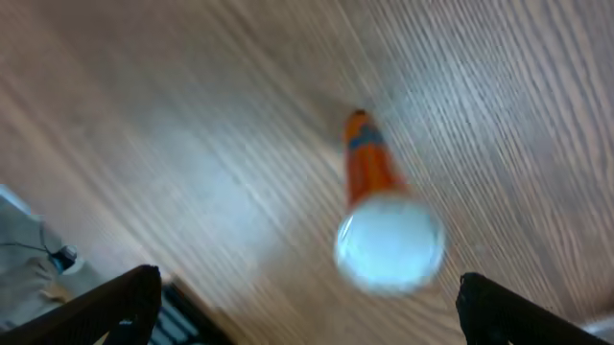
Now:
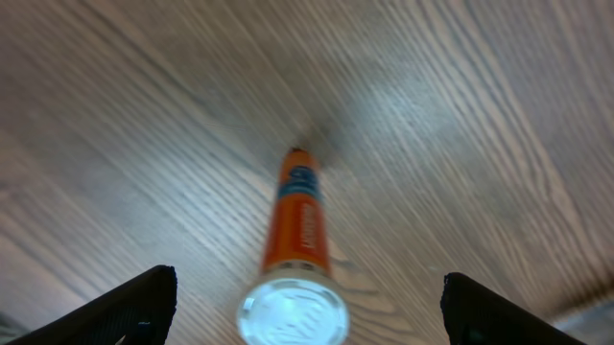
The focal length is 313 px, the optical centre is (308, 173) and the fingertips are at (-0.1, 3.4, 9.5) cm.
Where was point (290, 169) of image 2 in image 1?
[358, 126]
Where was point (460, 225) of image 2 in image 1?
[514, 207]
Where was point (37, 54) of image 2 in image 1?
out of view
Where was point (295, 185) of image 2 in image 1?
[367, 138]
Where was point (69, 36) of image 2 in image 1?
out of view
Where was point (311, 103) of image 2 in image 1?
[383, 66]
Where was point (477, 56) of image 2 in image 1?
[565, 28]
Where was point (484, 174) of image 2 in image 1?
[549, 156]
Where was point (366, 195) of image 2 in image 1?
[423, 166]
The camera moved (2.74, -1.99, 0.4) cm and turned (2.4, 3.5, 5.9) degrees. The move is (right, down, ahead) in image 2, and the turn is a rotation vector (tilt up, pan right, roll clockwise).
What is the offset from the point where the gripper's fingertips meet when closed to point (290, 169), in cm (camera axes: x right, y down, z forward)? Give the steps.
Same point in image 1: (358, 126)
Lens distortion: small
Without the rotation = (358, 126) rotated by (-2.4, -3.5, -5.9) degrees = (334, 136)
Shift in x = 334 - 290 = 44 px
Pixels from centre = 334 - 308 = 26 px
Depth = (focal length × move right - pixels from centre × move ahead) / shift = (313 × 2.74 - 26 × 0.4) / 44 = (857.62 - 10.4) / 44 = 847.22 / 44 = 19.3 cm
Right of the camera = (x - centre x) × depth / focal length = (290 - 308) × 19.3 / 313 = -1.1 cm
Down from the camera = (y - centre y) × depth / focal length = (169 - 173) × 19.3 / 313 = -0.2 cm
From the fingertips = (right, down, depth) - fingertips = (-1.1, -0.2, 19.3) - (-0.1, 3.4, 9.5) = (-1.0, -3.6, 9.8) cm
Between the fingers? no
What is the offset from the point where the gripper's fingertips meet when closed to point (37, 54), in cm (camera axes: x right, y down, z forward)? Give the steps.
Same point in image 1: out of view, so can't triangulate
Depth ≈ 19.2 cm
Right of the camera ≈ -16.8 cm
Down from the camera ≈ -7.4 cm
From the fingertips = (right, down, depth) - fingertips = (-16.8, -7.4, 19.2) - (-0.1, 3.4, 9.5) = (-16.7, -10.8, 9.7) cm
Between the fingers? no
